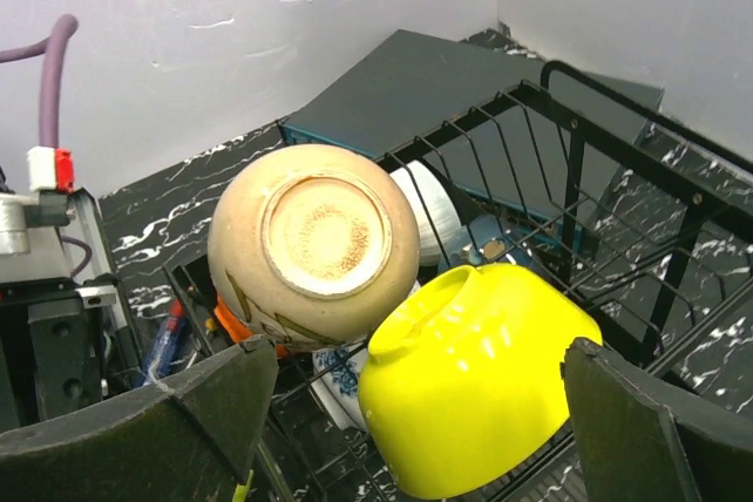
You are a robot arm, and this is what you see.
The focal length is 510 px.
1. For alignment with the white bowl at [440, 205], what lateral step should the arm take? Roughly is fine. Use a full sentence.
To be in line with the white bowl at [440, 205], the fingertips should slide 1 cm to the right.
2. Compute the distance along the gripper's forward axis from the finger tips to the white bowl at [440, 205]. Roughly is fine. Use a full sentence.
The axial distance from the jaws to the white bowl at [440, 205] is 29 cm.
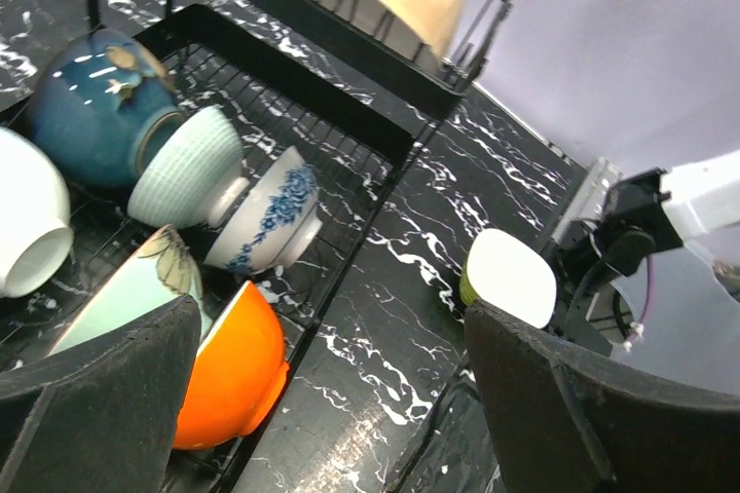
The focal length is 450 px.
3. For alignment with the white bowl at [265, 236], what lateral step should the arm take? Roughly is fine. Use a full sentence.
To be in line with the white bowl at [265, 236], the fingertips should slide 5 cm to the left.
4. Compute the distance along the gripper's forward axis from the finger tips to the dark blue glazed bowl at [102, 115]. Roughly is fine. Use a full sentence.
The axial distance from the jaws to the dark blue glazed bowl at [102, 115] is 18 cm.
